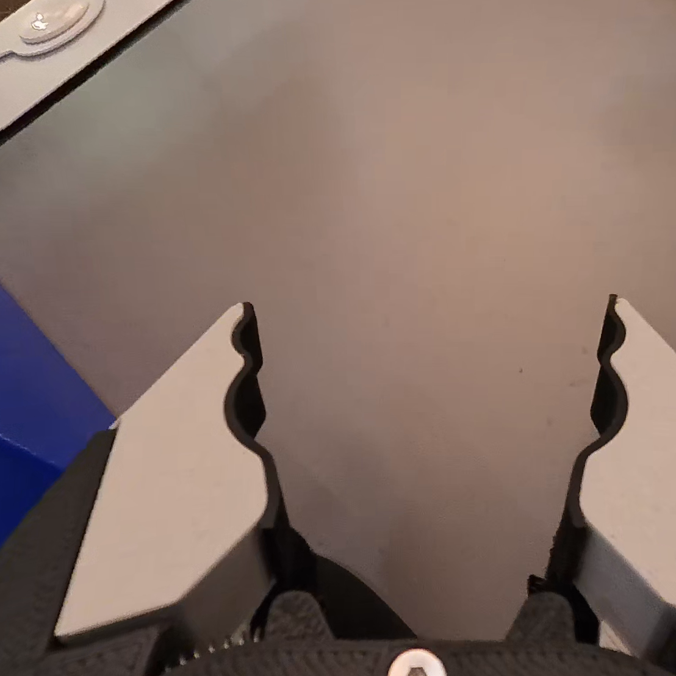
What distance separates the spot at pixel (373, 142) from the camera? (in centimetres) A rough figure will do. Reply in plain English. The spot at pixel (373, 142) sits about 26 centimetres away.
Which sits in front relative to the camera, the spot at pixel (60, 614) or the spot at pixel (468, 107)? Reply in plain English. I'd say the spot at pixel (60, 614).
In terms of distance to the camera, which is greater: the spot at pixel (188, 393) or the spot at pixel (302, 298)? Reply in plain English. Probably the spot at pixel (302, 298).
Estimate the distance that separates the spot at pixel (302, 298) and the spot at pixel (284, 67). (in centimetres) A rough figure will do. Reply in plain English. 18 centimetres or so.
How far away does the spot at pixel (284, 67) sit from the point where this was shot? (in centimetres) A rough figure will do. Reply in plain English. I'd estimate 32 centimetres.
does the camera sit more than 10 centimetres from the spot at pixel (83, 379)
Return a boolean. True
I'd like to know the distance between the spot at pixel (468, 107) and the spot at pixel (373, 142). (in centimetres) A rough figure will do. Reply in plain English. Around 5 centimetres, point to point.
